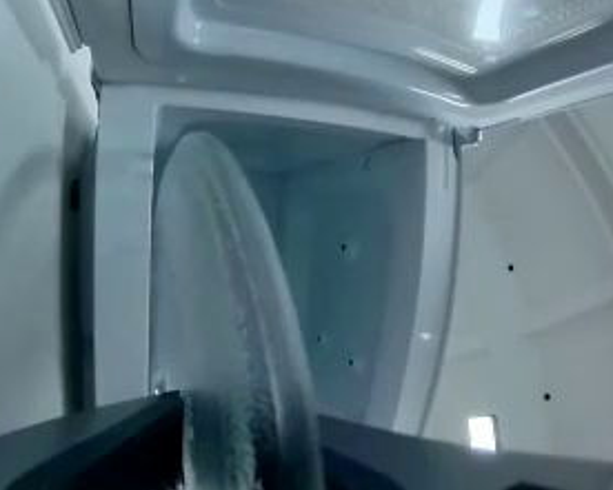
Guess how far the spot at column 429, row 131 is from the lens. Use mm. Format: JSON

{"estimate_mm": 221}

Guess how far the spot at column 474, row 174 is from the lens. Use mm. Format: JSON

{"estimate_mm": 237}

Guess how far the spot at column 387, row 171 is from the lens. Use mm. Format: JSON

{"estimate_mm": 260}

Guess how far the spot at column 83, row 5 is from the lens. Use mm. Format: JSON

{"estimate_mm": 75}

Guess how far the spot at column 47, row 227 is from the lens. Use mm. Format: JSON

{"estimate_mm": 123}

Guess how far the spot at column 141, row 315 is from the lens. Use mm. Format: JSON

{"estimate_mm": 149}

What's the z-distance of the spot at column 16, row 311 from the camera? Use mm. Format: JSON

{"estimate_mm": 93}

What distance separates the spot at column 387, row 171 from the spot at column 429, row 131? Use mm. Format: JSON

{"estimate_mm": 48}

